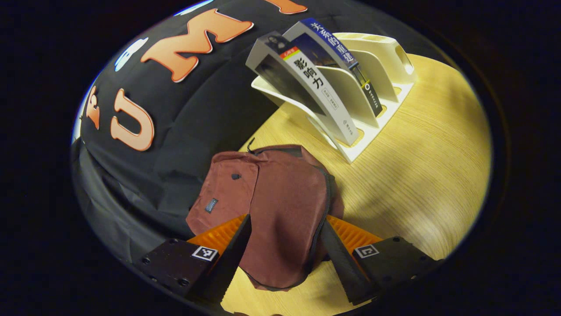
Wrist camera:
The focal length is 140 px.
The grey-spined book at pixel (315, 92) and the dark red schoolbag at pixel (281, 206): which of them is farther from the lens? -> dark red schoolbag
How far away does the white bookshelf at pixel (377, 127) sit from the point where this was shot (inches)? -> 8
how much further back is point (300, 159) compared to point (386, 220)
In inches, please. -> 4
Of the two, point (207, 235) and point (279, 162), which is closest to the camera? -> point (207, 235)
